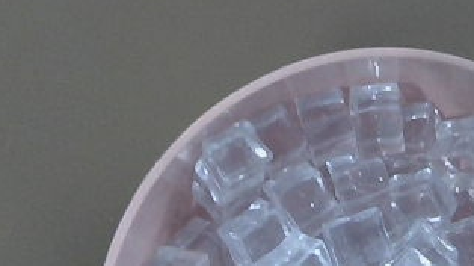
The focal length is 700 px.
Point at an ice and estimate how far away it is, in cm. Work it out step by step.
Pixel: (373, 102)
Endpoints: (373, 85), (379, 156)
Span in the image = sqrt((379 - 373)^2 + (156 - 85)^2) = 71 px
Actual span: about 2.9 cm
Depth = focal length * actual span / span in the image = 700 * 2.9 / 71 = 28.6 cm
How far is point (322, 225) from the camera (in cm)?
27.6
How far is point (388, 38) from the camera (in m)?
0.345
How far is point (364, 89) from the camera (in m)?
0.269
